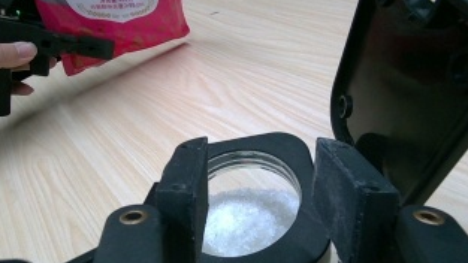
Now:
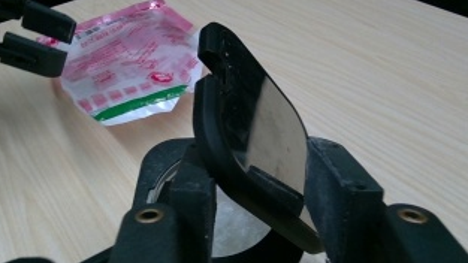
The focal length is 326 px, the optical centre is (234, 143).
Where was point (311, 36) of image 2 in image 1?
[328, 33]
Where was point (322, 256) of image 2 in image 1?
hidden
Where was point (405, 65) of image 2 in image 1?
hidden
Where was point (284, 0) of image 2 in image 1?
[297, 3]
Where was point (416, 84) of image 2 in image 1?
hidden
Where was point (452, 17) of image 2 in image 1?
out of view
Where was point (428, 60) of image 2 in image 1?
hidden
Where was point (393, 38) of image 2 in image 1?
hidden
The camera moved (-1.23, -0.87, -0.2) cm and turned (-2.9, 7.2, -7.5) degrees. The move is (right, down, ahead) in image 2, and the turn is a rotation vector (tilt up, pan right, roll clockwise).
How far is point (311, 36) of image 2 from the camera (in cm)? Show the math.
In image 1: (328, 33)
Lens distortion: small
Without the rotation = (328, 33) rotated by (2.9, -7.2, 7.5) degrees = (301, 28)
Parallax in x = 301 − 311 = -10 px
Pixels from centre = 301 − 234 = 67 px
Depth = (focal length × move right − pixels from centre × move ahead) ÷ parallax = (326 × (-1.23) − 67 × (-0.2)) ÷ (-10) = (-400.98 − (-13.4)) ÷ (-10) = -387.58 ÷ (-10) = 38.8 cm
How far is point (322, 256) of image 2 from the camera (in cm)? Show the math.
In image 1: hidden, so can't triangulate
Estimated depth ≈ 21.1 cm
